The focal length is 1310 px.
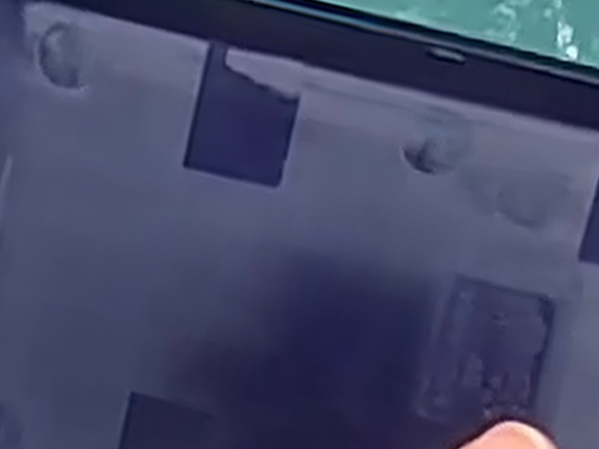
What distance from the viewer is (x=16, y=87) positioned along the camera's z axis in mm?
157

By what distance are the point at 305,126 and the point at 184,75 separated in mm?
16

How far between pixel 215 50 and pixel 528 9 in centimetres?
12.8

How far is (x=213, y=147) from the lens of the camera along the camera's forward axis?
0.157 meters

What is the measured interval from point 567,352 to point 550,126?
0.027 m

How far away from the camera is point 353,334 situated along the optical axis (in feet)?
0.517

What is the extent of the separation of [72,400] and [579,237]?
6.5 cm

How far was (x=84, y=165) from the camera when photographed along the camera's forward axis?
6.21 inches

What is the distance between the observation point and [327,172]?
0.157 metres

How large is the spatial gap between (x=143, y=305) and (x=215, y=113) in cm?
2.5

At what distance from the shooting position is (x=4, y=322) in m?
0.159

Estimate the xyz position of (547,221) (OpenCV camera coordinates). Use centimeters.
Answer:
(3.0, 0.0, 15.8)

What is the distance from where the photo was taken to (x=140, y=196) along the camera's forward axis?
0.518 ft

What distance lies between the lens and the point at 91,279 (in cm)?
15.9

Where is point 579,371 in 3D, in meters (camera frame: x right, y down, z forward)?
(0.034, 0.018, 0.159)

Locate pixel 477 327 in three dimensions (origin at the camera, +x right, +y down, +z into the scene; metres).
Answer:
(0.022, 0.013, 0.159)

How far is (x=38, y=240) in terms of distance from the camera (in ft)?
0.519
